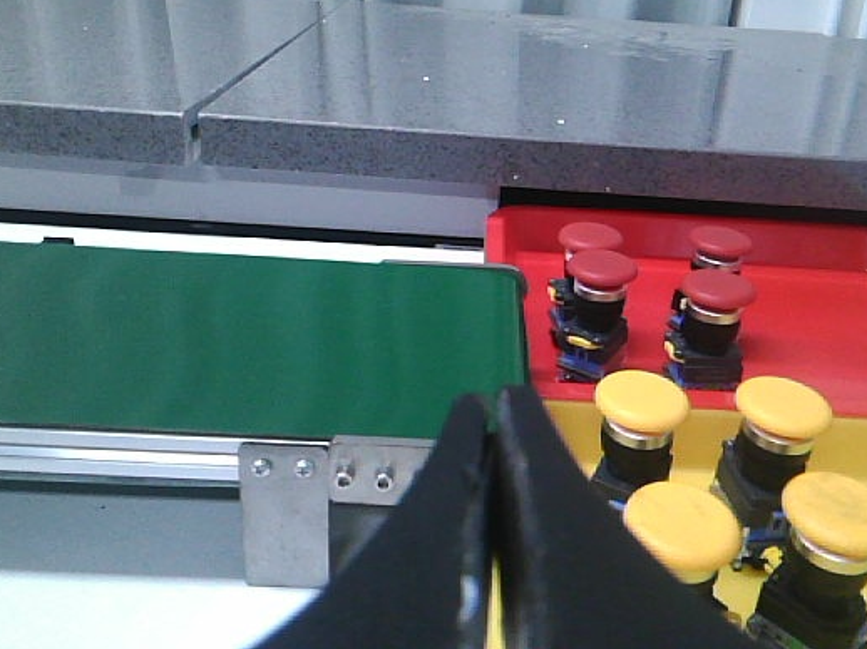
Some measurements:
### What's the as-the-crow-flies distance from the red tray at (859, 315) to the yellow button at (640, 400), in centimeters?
Taking depth into account, the red tray at (859, 315) and the yellow button at (640, 400) are 30.7 centimeters apart.

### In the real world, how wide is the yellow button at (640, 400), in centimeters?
Measured across, the yellow button at (640, 400) comes to 3.6 centimeters.

